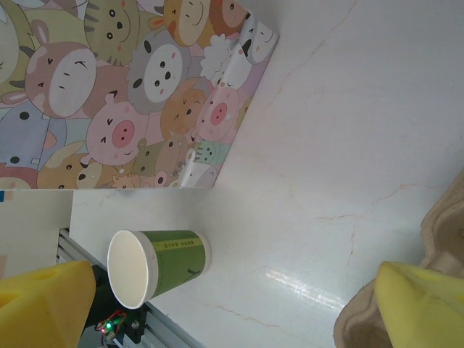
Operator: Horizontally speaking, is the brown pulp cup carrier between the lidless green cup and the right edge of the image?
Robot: yes
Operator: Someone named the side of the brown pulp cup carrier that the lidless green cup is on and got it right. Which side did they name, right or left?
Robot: left
